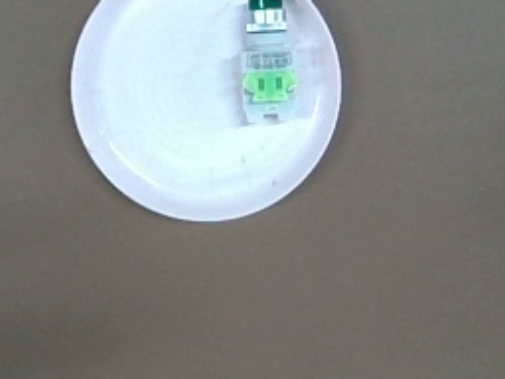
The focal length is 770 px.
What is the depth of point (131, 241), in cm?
55.8
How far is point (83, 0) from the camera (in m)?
0.54
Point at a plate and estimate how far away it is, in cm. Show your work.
Location: (156, 66)
Edges: (72, 85), (340, 85)
Span in pixels = 340 − 72 = 268 px
Real span ≈ 18.7 cm
Distance = focal length × real span / span in pixels = 770 × 18.7 / 268 = 53.7 cm
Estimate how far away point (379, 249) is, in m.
0.56
